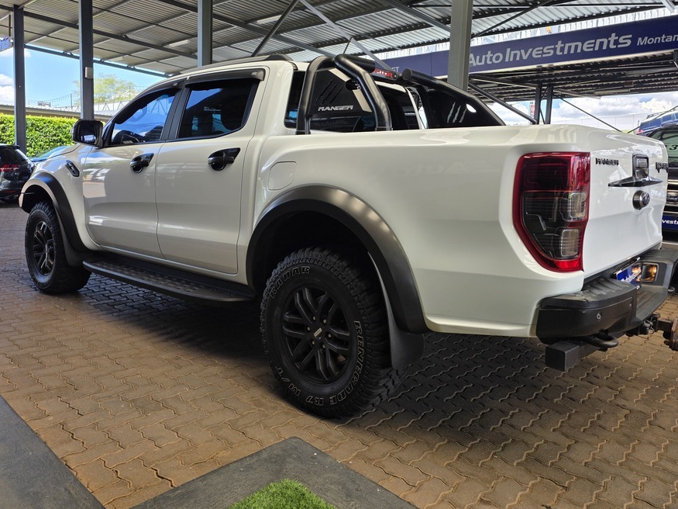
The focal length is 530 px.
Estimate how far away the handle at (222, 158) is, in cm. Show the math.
Opposite edges: (209, 166), (239, 148)
True size ≈ 19.2 cm
Apparent size = sqrt((239 - 209)^2 + (166 - 148)^2) = 35 px
Distance = focal length * true size / apparent size = 530 * 19.2 / 35 = 290.7 cm
